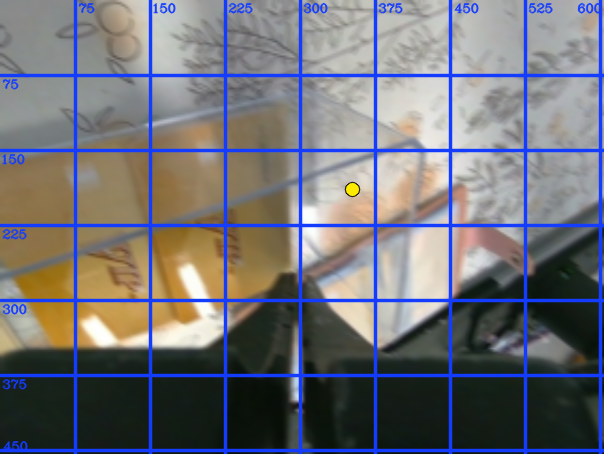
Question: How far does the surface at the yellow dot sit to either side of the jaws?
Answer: right by 2.8 cm

